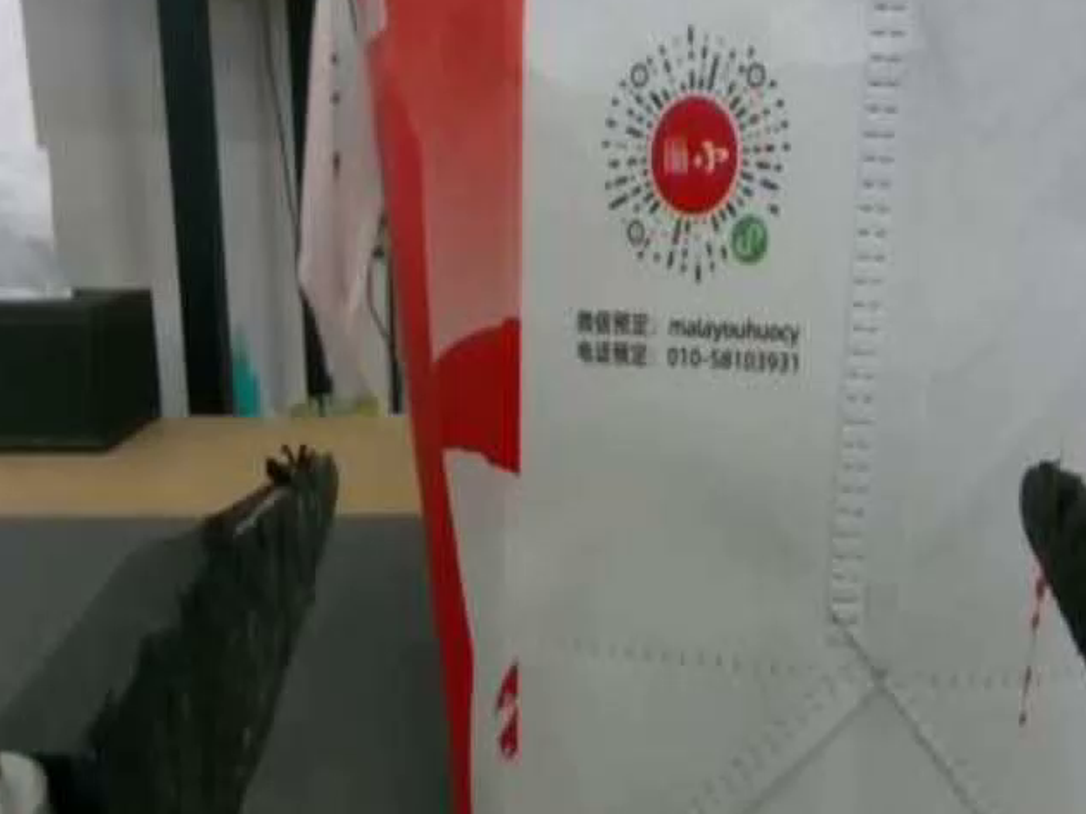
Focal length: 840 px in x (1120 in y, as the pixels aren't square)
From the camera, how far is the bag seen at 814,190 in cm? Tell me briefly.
About 21.7 cm from the camera.

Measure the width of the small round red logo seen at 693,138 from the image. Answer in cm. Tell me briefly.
That'd be about 2.2 cm.

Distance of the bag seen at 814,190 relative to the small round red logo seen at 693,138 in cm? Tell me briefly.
About 3.3 cm apart.

